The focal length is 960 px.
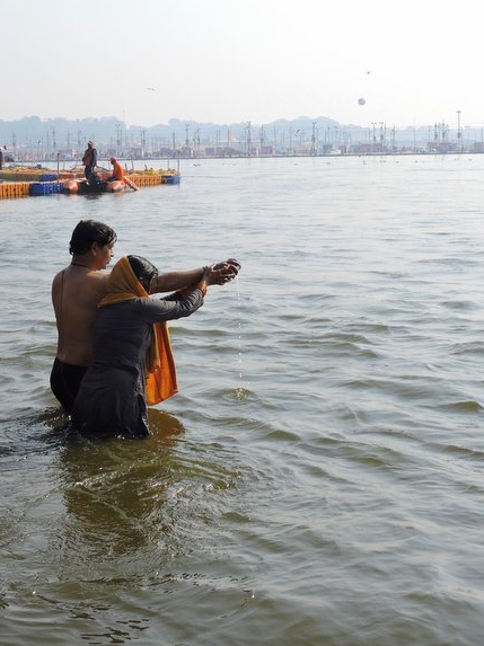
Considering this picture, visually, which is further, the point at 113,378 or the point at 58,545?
the point at 113,378

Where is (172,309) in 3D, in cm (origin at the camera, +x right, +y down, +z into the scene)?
(-42, -8, 570)

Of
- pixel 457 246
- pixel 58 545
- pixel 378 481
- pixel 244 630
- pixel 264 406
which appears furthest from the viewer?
pixel 457 246

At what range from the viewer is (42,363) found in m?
8.88

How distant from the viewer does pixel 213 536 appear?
4.74 m

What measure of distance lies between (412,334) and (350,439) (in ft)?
12.1

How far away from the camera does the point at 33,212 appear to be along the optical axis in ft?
91.4

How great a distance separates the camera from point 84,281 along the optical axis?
19.1ft

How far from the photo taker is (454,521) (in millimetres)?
4966

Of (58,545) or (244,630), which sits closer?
(244,630)

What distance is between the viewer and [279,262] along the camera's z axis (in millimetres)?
16162

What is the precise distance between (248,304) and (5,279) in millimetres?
4678

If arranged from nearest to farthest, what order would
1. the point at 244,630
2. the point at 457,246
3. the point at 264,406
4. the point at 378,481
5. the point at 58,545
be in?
the point at 244,630
the point at 58,545
the point at 378,481
the point at 264,406
the point at 457,246

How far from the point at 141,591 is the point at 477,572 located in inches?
60.2

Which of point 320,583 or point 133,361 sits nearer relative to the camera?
point 320,583

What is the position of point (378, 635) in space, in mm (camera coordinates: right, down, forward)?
(545, 1247, 3829)

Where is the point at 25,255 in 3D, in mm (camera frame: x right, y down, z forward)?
(-4036, -1262, 17778)

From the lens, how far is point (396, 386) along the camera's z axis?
7739 mm

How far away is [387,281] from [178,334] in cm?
433

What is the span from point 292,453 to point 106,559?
1954 mm

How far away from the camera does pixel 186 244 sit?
1905 cm

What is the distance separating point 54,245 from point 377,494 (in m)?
14.6

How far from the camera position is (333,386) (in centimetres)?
785
